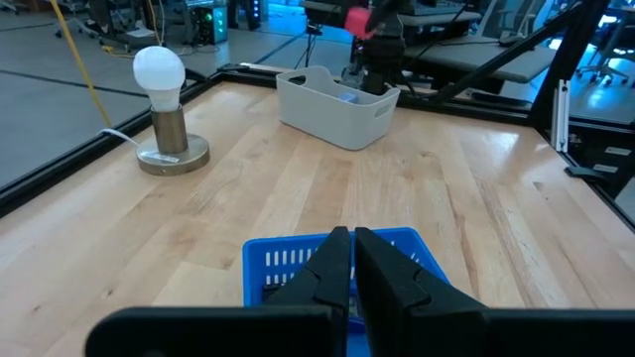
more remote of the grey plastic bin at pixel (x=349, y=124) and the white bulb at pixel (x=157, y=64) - the grey plastic bin
